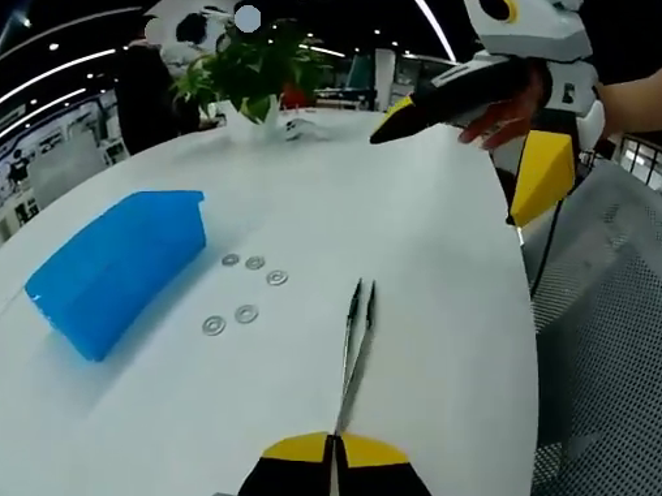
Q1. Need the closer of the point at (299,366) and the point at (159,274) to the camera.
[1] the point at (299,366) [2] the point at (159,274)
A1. [1] the point at (299,366)

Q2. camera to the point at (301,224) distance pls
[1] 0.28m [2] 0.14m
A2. [1] 0.28m

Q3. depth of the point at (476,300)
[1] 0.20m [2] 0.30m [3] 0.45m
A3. [1] 0.20m

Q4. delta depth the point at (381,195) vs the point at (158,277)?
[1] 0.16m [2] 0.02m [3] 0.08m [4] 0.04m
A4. [1] 0.16m

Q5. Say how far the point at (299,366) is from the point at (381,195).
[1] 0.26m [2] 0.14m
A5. [1] 0.26m

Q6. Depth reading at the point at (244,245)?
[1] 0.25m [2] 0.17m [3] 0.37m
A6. [1] 0.25m

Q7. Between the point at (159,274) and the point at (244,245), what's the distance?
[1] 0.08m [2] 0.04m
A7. [1] 0.08m

